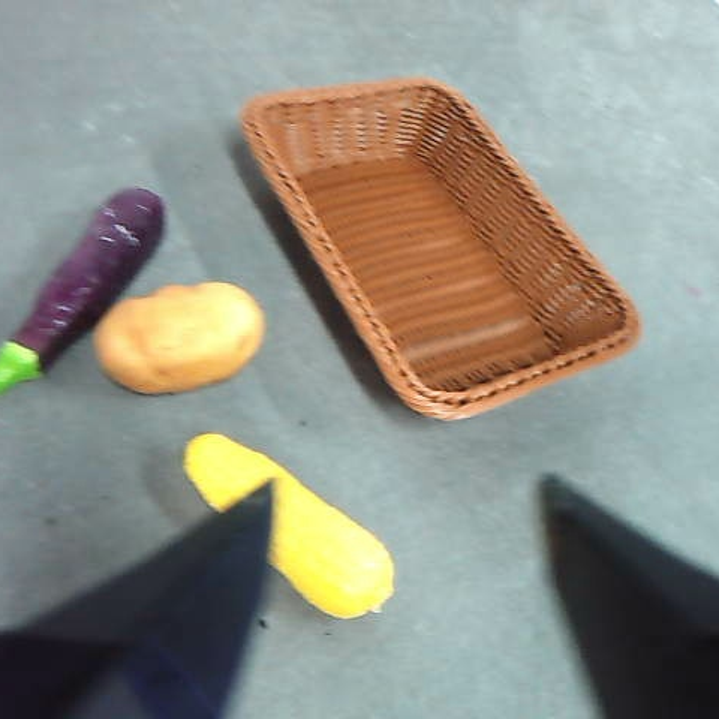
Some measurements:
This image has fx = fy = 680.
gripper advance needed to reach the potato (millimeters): 247
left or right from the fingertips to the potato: left
